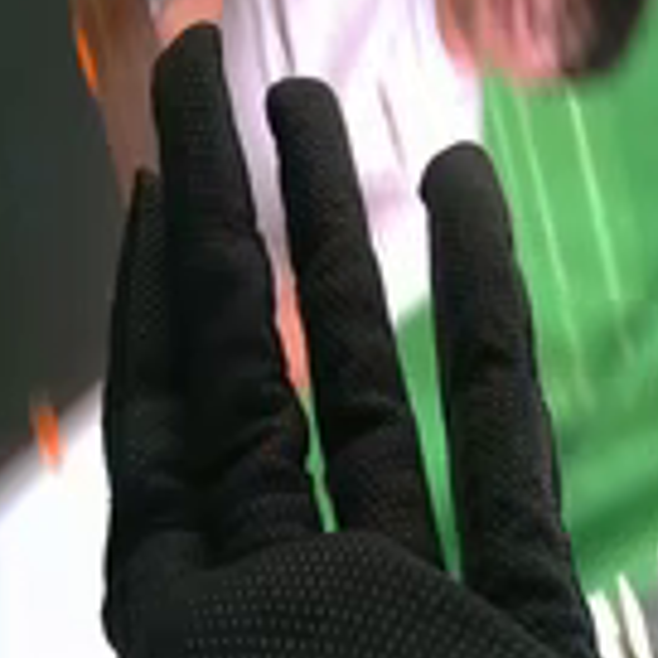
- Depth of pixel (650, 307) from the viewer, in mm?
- 1421 millimeters
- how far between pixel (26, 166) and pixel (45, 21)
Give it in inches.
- 3.0 inches
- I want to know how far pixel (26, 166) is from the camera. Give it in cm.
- 30.2 centimeters
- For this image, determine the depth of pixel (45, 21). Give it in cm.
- 34.7 centimeters
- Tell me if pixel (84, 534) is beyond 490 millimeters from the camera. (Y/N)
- N
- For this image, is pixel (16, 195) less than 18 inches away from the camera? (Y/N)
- Y
